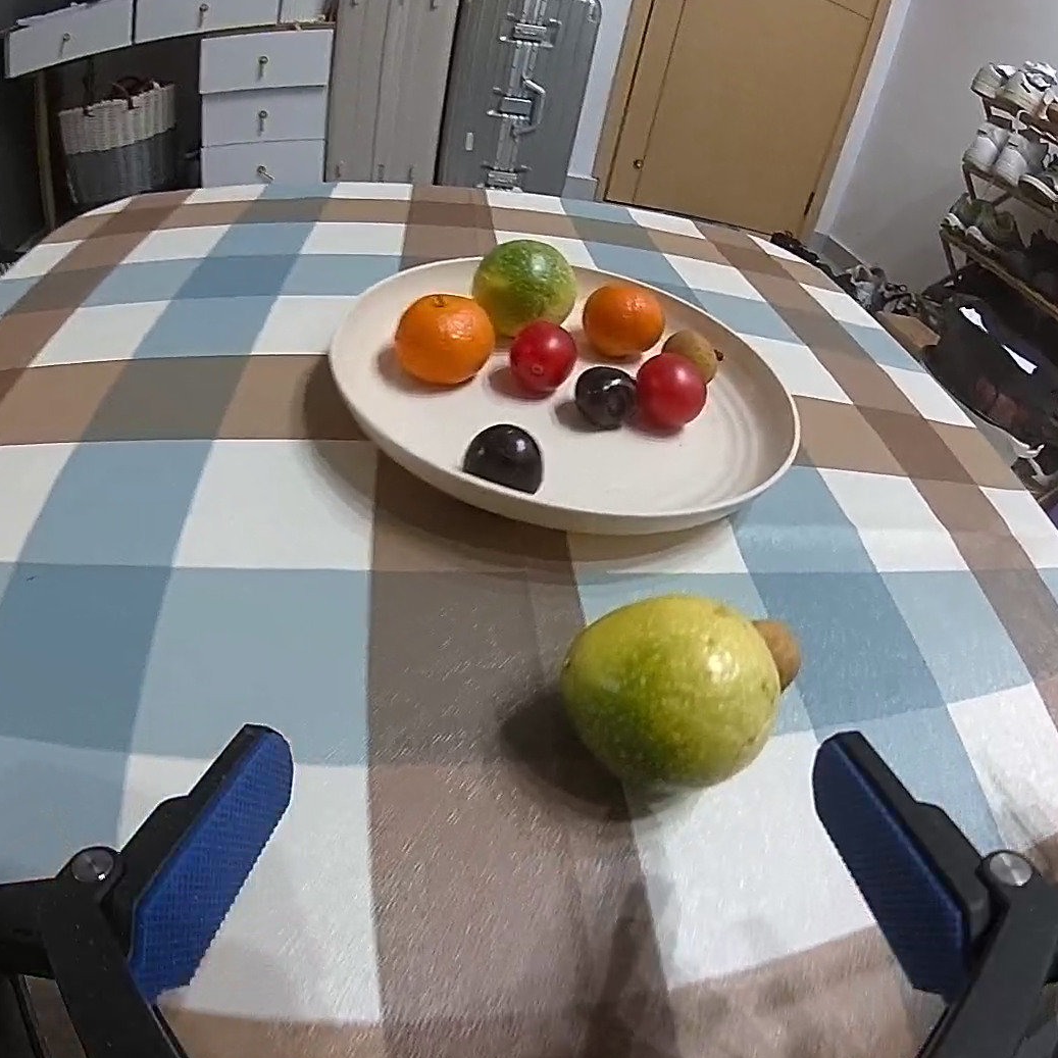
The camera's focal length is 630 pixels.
Please check if the yellow-green fruit at (672, 692)'s width goes beyond 10 centimeters.
[A] Yes
[B] No
[B]
How far from the camera would you say the yellow-green fruit at (672, 692) is?
[A] 10 centimeters
[B] 23 centimeters
[C] 15 centimeters
[D] 35 centimeters
[C]
Give me the range from the camera to the wooden door at (734, 54).
[A] 105 centimeters
[B] 198 centimeters
[B]
Report the point-to-point distance between the checkered tablecloth at (60, 564) and the yellow-green fruit at (672, 692).
[A] 22 centimeters
[B] 8 centimeters
[C] 14 centimeters
[A]
